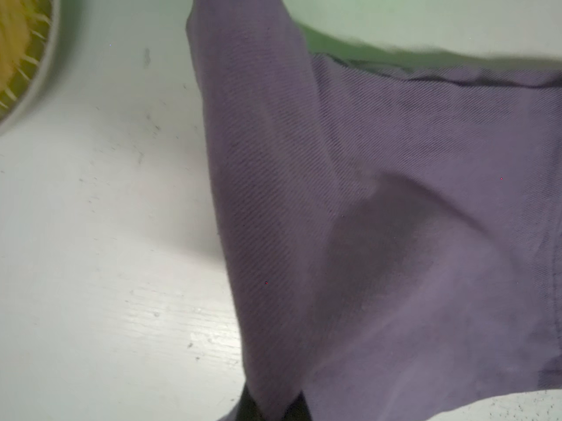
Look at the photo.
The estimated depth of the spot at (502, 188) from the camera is 9.2 inches.
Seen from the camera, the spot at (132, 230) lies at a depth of 8.0 inches.
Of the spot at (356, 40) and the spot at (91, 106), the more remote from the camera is the spot at (356, 40).
